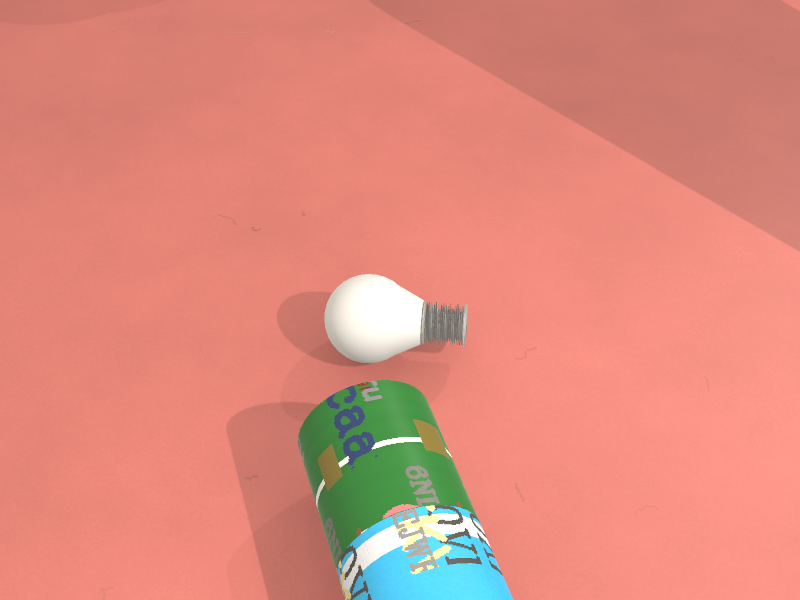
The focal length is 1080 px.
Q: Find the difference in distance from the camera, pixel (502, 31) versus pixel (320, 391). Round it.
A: About 0.13 meters
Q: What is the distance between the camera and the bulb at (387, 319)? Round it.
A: About 0.28 meters
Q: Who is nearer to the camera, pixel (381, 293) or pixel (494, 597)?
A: Pixel (494, 597)
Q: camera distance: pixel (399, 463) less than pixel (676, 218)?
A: Yes
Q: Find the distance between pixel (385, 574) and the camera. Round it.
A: About 0.22 meters
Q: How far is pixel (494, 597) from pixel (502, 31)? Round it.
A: About 0.27 meters
